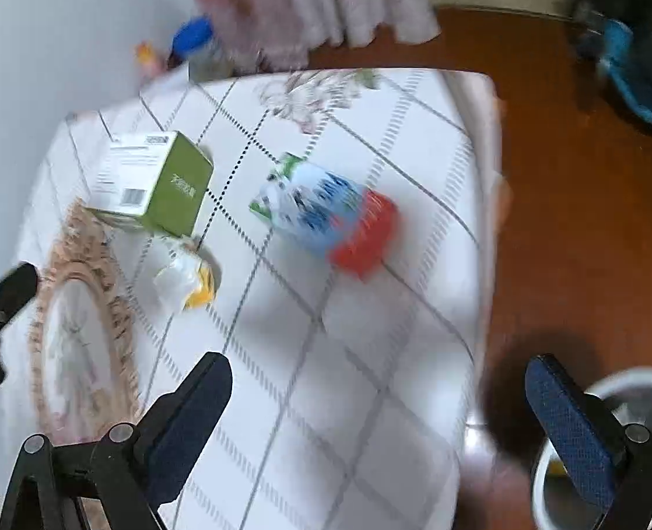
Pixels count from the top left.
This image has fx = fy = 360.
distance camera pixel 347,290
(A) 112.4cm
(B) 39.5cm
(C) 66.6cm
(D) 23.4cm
(D) 23.4cm

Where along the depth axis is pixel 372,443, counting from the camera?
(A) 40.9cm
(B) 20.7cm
(B) 20.7cm

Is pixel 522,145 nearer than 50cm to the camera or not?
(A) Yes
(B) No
(B) No

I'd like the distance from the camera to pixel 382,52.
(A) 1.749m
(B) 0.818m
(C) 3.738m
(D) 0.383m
(B) 0.818m

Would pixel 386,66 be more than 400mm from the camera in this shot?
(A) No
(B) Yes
(B) Yes

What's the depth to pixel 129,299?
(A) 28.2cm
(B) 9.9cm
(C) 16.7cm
(A) 28.2cm

